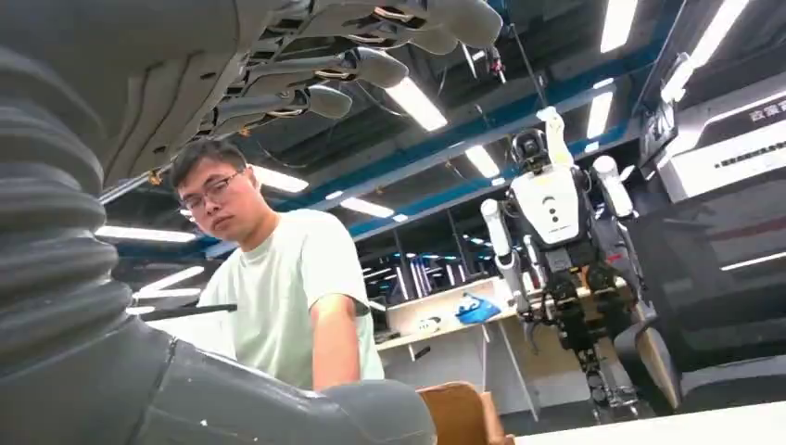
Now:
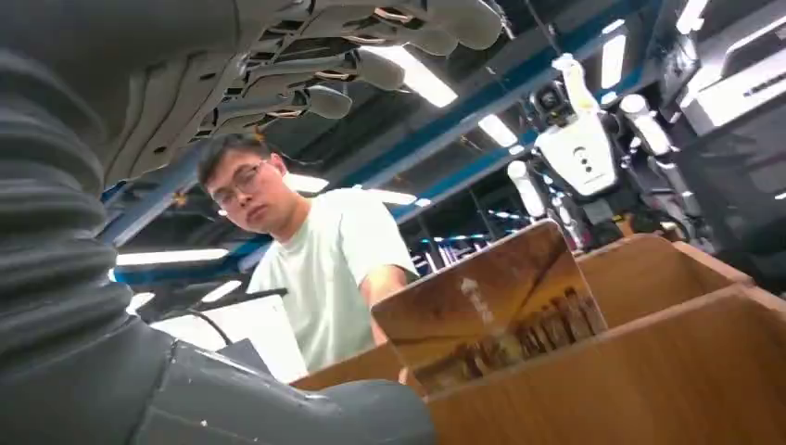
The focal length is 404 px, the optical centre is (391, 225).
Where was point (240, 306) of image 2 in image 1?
[192, 317]
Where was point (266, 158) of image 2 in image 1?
[241, 168]
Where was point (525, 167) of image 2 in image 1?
[497, 206]
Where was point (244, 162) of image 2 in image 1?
[216, 172]
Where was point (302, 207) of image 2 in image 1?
[270, 221]
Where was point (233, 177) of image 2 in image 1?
[203, 185]
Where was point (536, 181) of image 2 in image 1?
[505, 221]
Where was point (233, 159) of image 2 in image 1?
[206, 168]
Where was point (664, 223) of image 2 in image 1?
[616, 282]
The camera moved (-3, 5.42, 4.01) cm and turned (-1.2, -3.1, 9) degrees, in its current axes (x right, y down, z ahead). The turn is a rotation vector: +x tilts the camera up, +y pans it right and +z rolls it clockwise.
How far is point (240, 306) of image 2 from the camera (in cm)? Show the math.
Match in image 1: (192, 317)
Lens distortion: small
Corrected for the turn = (192, 317) rotated by (1.2, 3.1, -9) degrees = (235, 334)
Parallax in y = 334 - 306 = 28 px
Pixels from centre = 334 - 225 = 109 px
Depth = (focal length * move down - pixels from centre * move ahead) / parallax = (404 * 5.42 - 109 * 4.01) / 28 = (2189.68 - 437.09) / 28 = 1752.59 / 28 = 62.6 cm
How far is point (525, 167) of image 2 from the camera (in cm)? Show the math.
Match in image 1: (497, 206)
Lens distortion: small
Corrected for the turn = (497, 206) rotated by (1.2, 3.1, -9) degrees = (516, 179)
Parallax in y = 179 - 167 = 12 px
Pixels from centre = 179 - 225 = -46 px
Depth = (focal length * move down - pixels from centre * move ahead) / parallax = (404 * 5.42 - (-46) * 4.01) / 12 = (2189.68 - (-184.46)) / 12 = 2374.14 / 12 = 197.8 cm
